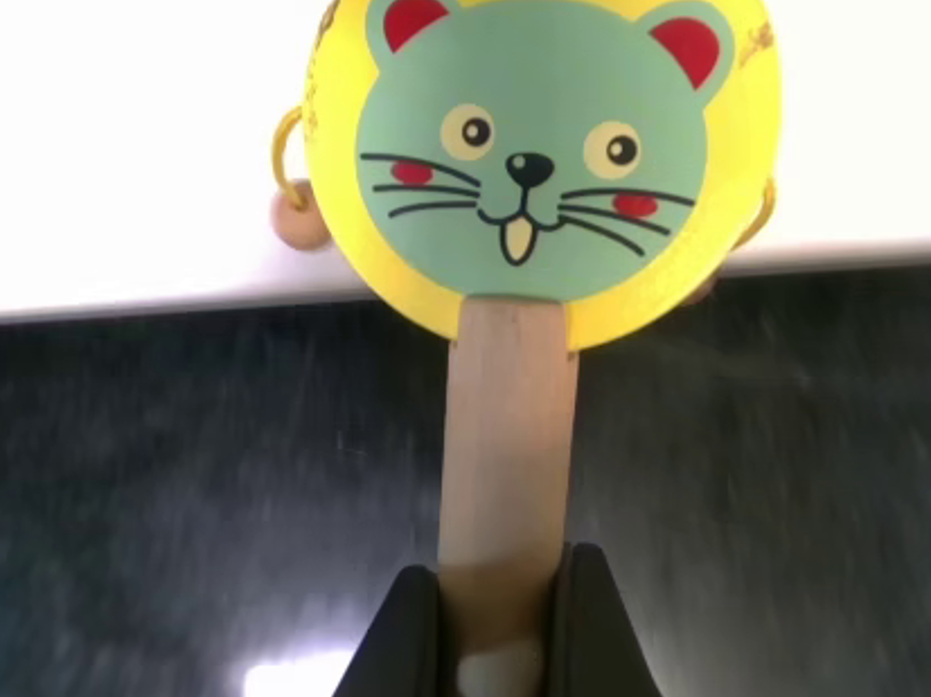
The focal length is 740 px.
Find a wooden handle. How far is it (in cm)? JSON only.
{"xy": [512, 362], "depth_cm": 8.7}
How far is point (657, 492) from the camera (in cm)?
23.5
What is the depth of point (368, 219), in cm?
8.9
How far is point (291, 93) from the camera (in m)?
0.154
